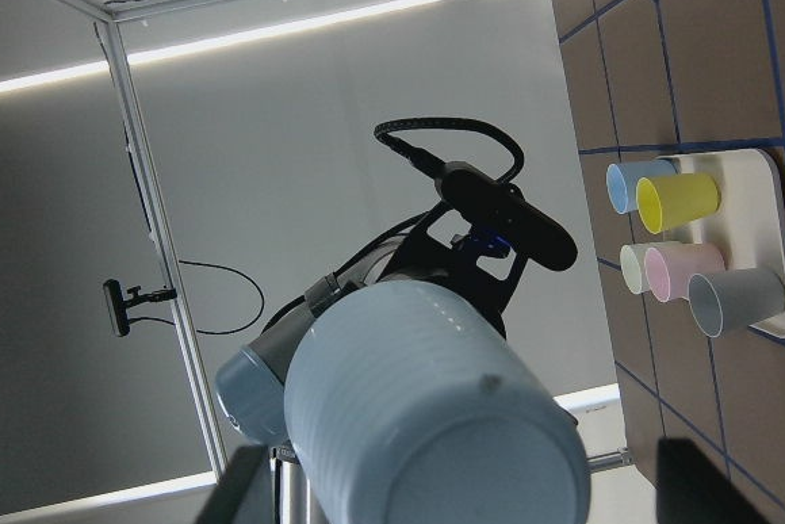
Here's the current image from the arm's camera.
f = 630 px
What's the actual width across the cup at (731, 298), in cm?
Something like 6.3 centimeters.
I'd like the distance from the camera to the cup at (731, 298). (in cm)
Close to 70.2 centimeters.
